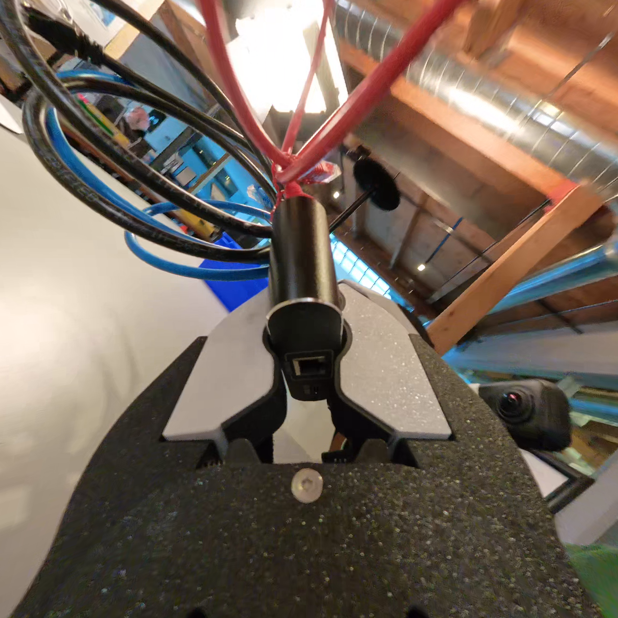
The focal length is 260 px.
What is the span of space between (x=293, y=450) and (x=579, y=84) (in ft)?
9.796

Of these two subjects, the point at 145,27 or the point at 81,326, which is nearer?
the point at 145,27

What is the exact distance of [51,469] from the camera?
0.106 m

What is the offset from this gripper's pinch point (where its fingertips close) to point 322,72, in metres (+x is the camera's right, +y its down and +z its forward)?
(0.028, -0.483, 0.398)

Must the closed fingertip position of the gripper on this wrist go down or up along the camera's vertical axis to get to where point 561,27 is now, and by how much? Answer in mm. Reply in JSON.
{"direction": "up", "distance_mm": 1820}

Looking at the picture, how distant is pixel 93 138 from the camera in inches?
3.26

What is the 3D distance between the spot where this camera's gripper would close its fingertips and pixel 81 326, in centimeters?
16.2

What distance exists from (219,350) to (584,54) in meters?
2.962

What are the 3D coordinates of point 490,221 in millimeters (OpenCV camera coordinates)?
(1408, -678, 2013)

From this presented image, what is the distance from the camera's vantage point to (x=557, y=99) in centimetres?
185.2

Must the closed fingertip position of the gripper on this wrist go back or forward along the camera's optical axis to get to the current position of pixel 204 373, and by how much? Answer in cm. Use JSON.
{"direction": "back", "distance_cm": 6.6}

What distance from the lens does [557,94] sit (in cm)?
185.4

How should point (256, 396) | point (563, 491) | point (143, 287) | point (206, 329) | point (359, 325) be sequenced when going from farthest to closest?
point (563, 491) → point (206, 329) → point (143, 287) → point (359, 325) → point (256, 396)

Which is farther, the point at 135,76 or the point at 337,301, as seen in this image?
the point at 135,76

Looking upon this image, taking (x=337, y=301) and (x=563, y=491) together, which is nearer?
(x=337, y=301)

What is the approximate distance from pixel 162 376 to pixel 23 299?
15.6cm

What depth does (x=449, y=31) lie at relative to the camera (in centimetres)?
207.7

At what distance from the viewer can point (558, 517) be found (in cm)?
162.1

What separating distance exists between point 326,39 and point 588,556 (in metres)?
0.852

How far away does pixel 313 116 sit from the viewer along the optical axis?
0.702 metres

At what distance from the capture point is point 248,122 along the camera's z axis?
0.295 ft

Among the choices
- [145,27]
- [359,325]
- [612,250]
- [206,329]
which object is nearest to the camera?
[359,325]

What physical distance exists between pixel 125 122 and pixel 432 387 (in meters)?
4.381

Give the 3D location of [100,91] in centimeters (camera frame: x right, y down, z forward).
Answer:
(-9.0, -9.3, 11.1)

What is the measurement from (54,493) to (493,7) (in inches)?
106.70

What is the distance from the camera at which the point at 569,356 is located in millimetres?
2711

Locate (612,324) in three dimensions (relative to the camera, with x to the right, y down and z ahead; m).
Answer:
(3.074, 0.158, 2.630)
